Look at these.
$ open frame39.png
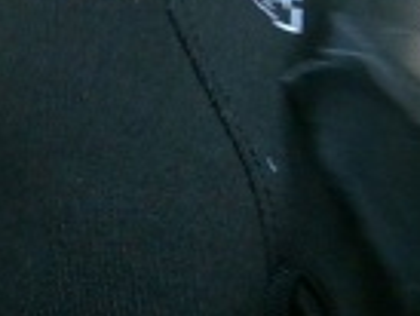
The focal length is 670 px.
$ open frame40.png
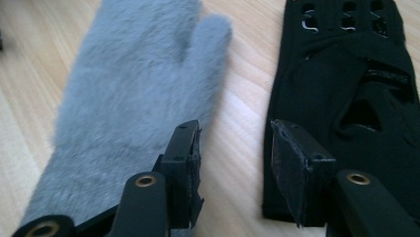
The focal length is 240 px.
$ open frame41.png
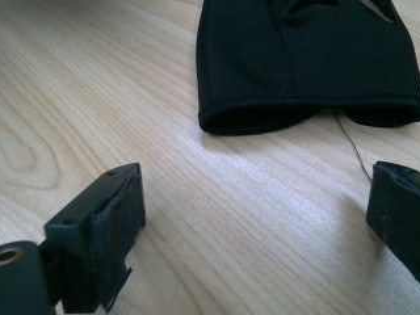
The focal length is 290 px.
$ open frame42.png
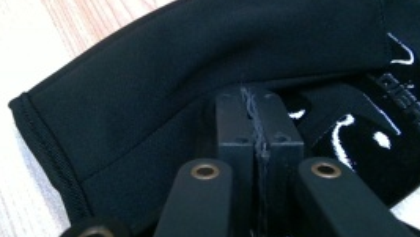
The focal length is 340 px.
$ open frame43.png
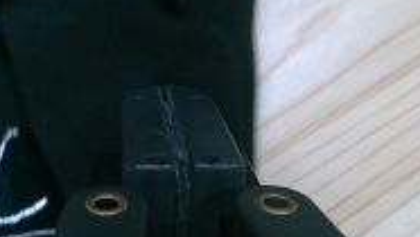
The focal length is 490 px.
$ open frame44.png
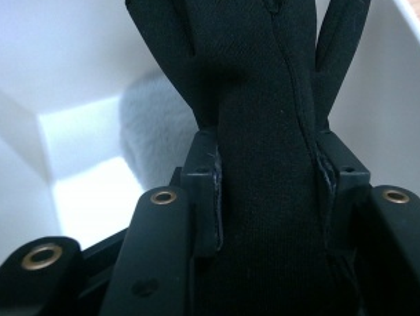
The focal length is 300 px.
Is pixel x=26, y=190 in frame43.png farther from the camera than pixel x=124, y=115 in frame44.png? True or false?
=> false
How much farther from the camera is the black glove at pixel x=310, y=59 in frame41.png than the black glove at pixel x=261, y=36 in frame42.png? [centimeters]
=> 2.0
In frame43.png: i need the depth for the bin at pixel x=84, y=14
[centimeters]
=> 11.2
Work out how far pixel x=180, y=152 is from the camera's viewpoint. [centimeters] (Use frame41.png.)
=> 11.6
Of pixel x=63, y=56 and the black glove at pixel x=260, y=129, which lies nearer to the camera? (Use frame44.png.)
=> black glove at pixel x=260, y=129
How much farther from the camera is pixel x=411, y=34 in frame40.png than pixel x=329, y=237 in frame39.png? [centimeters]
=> 9.4
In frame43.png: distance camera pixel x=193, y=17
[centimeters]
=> 11.6
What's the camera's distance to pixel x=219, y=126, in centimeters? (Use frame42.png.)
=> 8.1
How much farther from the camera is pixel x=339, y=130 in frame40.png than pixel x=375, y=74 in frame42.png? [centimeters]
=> 4.5
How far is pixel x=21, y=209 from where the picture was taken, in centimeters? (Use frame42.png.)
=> 11.0
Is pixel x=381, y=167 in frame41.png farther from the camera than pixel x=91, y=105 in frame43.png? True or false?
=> false
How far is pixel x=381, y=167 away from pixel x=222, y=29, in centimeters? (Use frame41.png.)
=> 9.0
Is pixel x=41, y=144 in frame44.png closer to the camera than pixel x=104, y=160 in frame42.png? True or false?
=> false
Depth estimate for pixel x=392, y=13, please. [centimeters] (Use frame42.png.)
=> 10.1
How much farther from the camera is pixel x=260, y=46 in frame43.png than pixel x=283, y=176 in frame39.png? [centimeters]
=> 2.0
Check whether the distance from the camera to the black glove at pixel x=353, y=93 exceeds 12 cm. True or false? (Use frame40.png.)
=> true
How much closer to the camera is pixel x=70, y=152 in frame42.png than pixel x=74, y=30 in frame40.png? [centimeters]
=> 11.8
